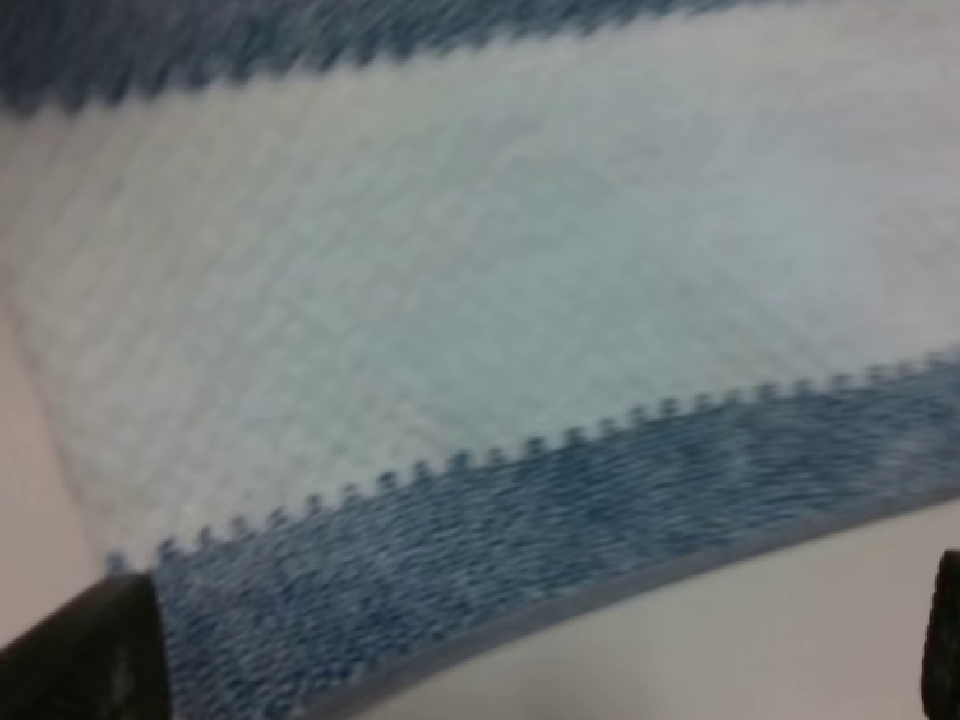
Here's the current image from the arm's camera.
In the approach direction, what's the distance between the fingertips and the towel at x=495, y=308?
About 11.1 cm
